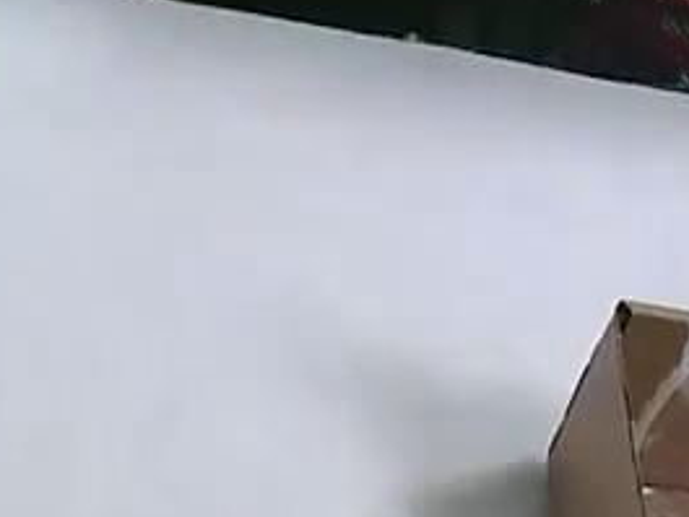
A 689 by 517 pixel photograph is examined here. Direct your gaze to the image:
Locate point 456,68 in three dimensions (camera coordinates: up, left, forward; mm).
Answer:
(55, -32, 356)

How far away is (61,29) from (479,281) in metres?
0.135

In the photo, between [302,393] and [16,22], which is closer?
[302,393]

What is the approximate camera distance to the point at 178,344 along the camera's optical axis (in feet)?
0.843

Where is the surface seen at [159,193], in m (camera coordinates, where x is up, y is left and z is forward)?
(0.016, 0.045, 0.290)

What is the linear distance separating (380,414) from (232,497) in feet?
0.135

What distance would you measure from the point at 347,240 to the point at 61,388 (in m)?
0.085

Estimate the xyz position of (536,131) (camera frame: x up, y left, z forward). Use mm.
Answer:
(36, -54, 347)

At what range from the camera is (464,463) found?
25.1 centimetres

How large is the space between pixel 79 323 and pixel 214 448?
4.3 cm

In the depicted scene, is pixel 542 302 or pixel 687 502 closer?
pixel 687 502

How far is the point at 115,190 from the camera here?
0.943 feet

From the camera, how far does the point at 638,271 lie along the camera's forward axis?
0.316 metres

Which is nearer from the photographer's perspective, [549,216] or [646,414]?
[646,414]

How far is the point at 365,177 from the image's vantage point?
1.022ft

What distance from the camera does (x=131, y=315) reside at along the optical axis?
0.259m

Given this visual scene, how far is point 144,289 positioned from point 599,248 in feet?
0.403

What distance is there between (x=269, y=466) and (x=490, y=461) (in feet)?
0.159

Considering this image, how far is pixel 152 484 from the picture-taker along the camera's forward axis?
0.750 ft

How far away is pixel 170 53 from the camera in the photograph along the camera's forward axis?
330mm

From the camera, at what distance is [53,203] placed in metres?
0.280
